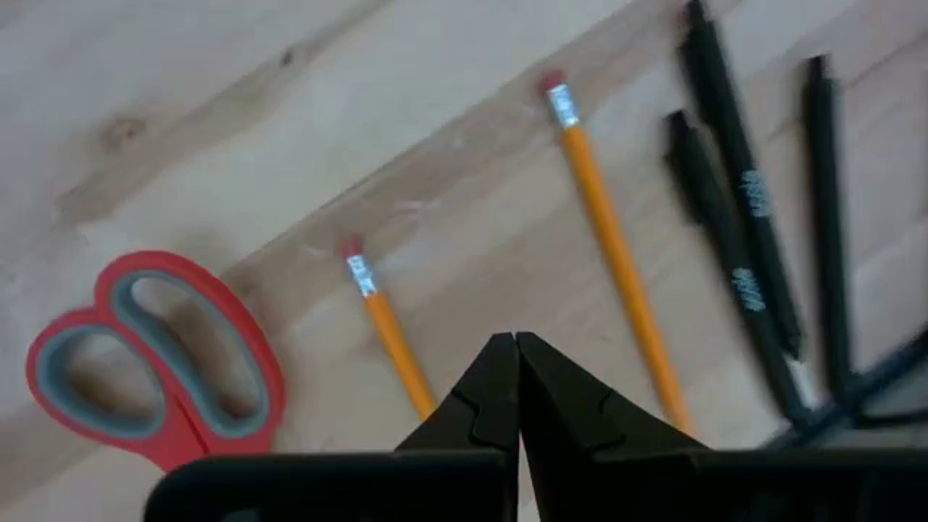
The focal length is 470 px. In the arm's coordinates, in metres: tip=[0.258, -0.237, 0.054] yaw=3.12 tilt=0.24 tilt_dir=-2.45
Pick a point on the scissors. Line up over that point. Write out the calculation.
Scissors: at (152, 364)
Going straight down, the gripper lands at: (464, 284)
Gap right in the image ≈ -0.107 m
Gap up in the image ≈ -0.021 m
Image right, in the arm's axes = (cos(yaw), sin(yaw)) = (cos(3.12), sin(3.12)) = (-1.000, 0.022)
Image up, in the arm's axes = (-sin(yaw), cos(yaw)) = (-0.022, -1.000)
Move = gap right × image right + gap up × image up = -0.107 × (-1.000, 0.022) + (-0.021) × (-0.022, -1.000) = (0.107, 0.019) m
Target = tip + move = (0.258, -0.237) + (0.107, 0.019) = (0.365, -0.218) m
Length of the move = √(0.107² + 0.019²) = 0.109 m
Lined up before the move (within 0.02 m)? 0.109 ≥ 0.02, so no
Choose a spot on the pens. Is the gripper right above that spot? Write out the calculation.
Pens: at (740, 218)
Going straight down, the gripper lands at: (464, 284)
Gap right in the image ≈ 0.108 m
Gap up in the image ≈ 0.023 m
Image right, in the arm's axes = (cos(yaw), sin(yaw)) = (cos(3.12), sin(3.12)) = (-1.000, 0.022)
Image up, in the arm's axes = (-sin(yaw), cos(yaw)) = (-0.022, -1.000)
Move = gap right × image right + gap up × image up = 0.108 × (-1.000, 0.022) + 0.023 × (-0.022, -1.000) = (-0.109, -0.021) m
Target = tip + move = (0.258, -0.237) + (-0.109, -0.021) = (0.149, -0.258) m
Length of the move = √((-0.109)² + (-0.021)²) = 0.111 m
Lined up (within 0.02 m)? 0.111 ≥ 0.02, so no
